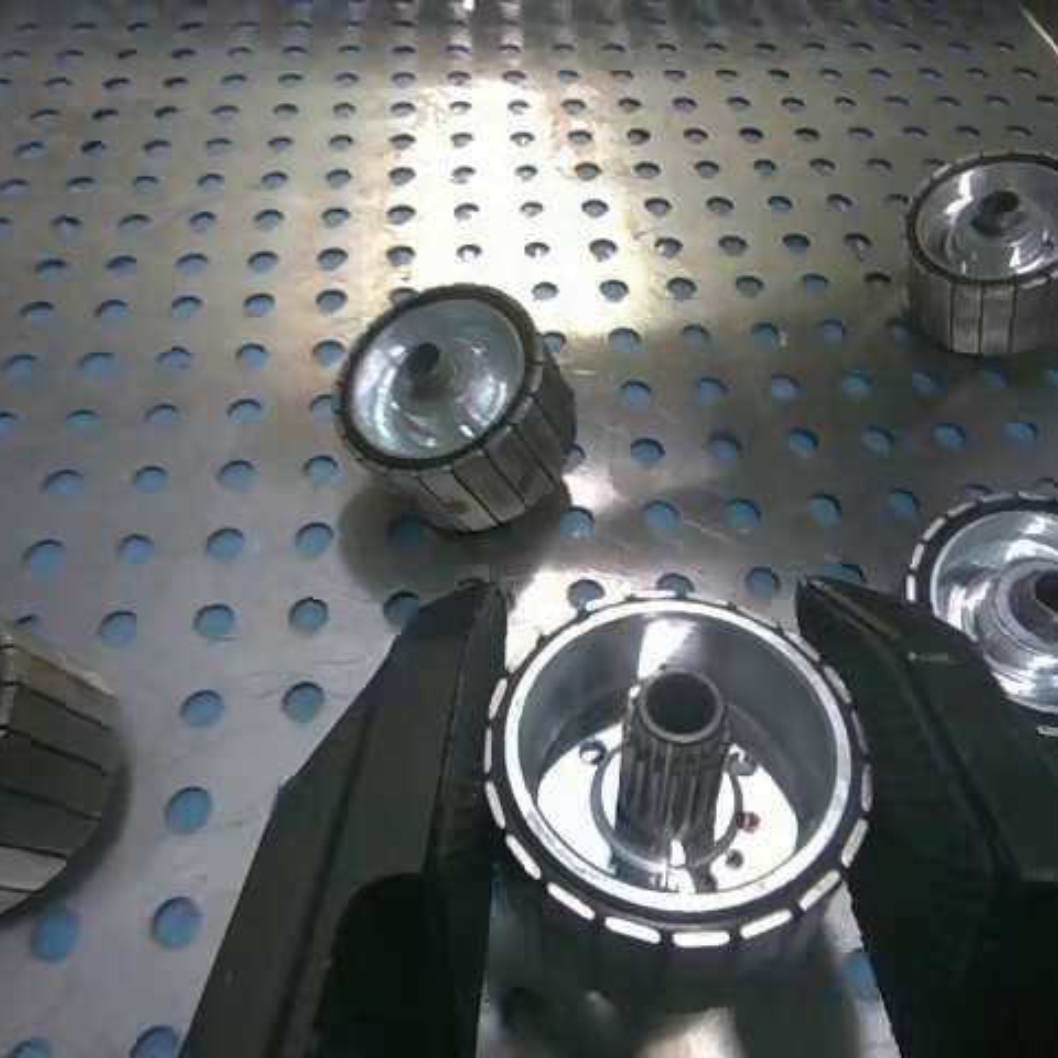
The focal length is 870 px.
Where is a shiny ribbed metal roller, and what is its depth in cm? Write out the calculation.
Position in the image: (677, 774)
Edges: (637, 598), (722, 994)
Size in pixels = sqrt((722 - 637)^2 + (994 - 598)^2) = 405 px
Actual size: about 3.9 cm
Depth = focal length * actual size / size in pixels = 870 * 3.9 / 405 = 8.4 cm
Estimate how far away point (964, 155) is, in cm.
22.3
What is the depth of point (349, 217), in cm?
19.9
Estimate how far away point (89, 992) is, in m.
0.11
